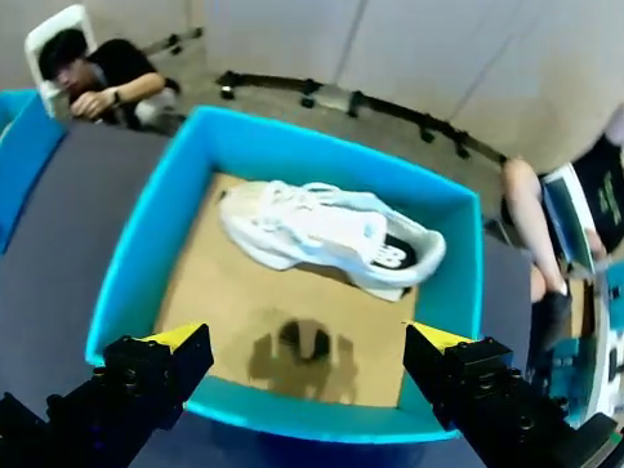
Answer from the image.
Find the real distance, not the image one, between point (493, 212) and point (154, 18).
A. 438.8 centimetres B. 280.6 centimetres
B
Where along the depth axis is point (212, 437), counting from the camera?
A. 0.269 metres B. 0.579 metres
A
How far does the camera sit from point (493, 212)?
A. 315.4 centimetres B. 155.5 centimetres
B
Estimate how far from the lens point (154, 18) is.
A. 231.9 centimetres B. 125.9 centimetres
B
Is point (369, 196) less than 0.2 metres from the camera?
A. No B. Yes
A
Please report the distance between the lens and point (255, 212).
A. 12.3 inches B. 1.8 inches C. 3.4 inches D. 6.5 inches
A
